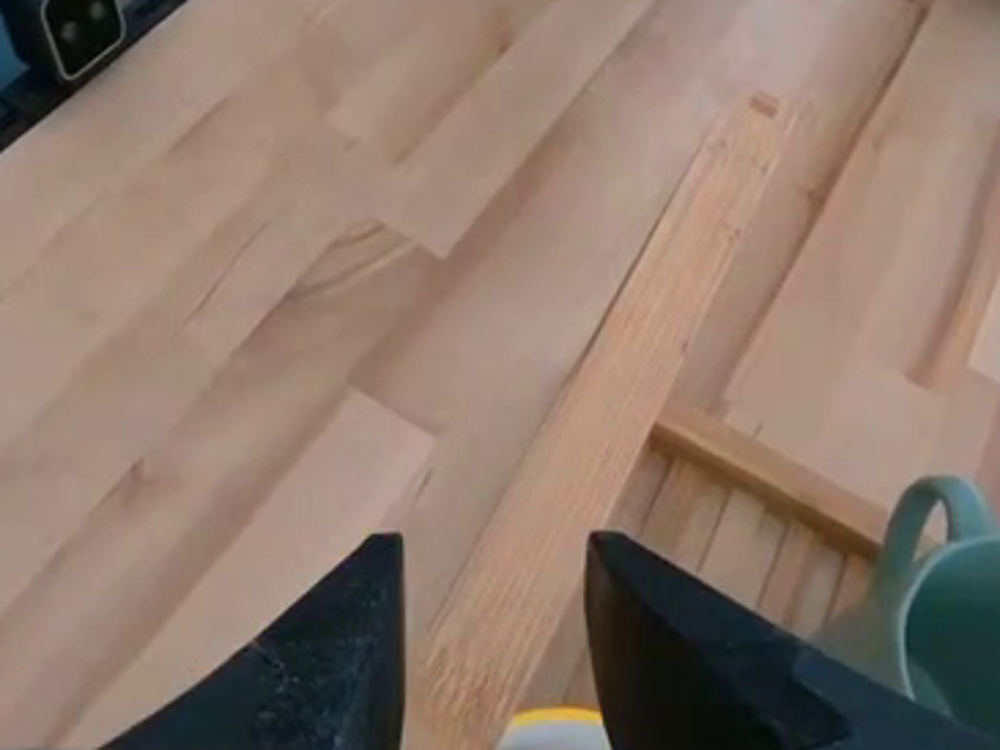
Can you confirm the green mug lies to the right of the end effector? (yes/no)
yes
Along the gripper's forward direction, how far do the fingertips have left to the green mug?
That'd be 0.159 m.
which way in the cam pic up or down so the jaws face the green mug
It's down.
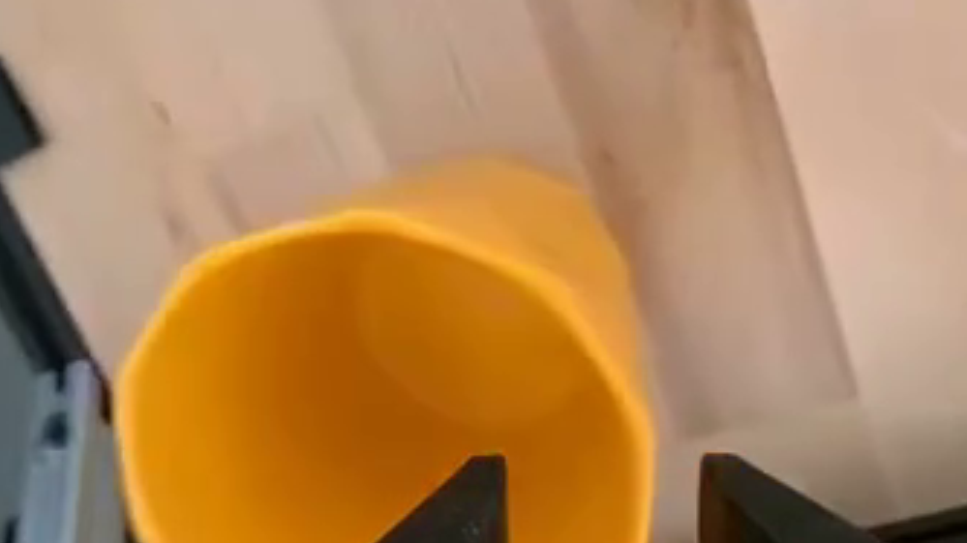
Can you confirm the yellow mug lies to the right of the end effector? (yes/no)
no
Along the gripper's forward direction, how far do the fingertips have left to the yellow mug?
That'd be 0.123 m.
